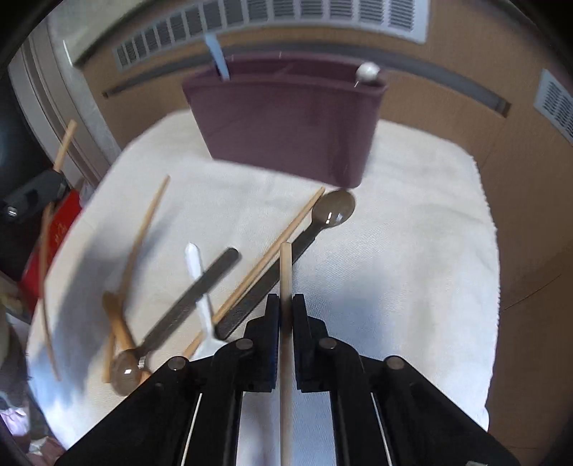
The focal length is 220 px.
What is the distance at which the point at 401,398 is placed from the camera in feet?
0.159

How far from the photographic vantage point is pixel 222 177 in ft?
0.732

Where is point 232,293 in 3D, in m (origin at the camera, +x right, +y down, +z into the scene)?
(-0.039, 0.037, 0.158)

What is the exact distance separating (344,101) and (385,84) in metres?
0.037

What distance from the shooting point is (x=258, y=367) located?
70 millimetres

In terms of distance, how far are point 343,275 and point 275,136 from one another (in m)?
0.130

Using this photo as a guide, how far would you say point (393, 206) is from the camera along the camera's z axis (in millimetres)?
184

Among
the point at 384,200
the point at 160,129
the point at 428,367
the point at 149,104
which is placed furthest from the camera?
the point at 149,104

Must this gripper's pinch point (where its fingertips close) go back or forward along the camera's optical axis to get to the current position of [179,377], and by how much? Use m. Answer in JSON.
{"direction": "back", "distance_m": 0.070}

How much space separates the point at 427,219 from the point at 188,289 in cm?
21.5

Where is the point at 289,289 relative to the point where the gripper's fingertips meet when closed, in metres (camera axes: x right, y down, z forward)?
(0.002, -0.009, 0.001)

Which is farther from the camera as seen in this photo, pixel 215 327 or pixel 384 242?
pixel 384 242

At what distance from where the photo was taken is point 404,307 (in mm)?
137

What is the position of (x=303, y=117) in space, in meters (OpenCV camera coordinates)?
(0.014, -0.096, 0.149)

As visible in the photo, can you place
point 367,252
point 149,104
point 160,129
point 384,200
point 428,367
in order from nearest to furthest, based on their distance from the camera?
point 428,367
point 367,252
point 384,200
point 160,129
point 149,104

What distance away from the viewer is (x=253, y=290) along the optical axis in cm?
15.8

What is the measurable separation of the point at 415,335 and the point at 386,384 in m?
0.087

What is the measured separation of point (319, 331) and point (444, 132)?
1.090 ft

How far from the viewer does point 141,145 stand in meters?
0.302

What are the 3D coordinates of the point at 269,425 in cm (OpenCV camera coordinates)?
(-1.0, 11.9, 10.8)

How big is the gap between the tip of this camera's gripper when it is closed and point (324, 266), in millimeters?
47

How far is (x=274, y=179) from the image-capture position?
8.39 inches

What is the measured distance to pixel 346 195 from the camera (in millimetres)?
193

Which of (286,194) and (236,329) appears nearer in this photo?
(236,329)

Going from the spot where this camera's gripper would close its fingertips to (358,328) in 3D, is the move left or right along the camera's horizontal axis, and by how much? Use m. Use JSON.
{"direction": "right", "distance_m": 0.049}

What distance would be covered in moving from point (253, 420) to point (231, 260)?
0.399 feet

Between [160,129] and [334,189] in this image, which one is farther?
[160,129]
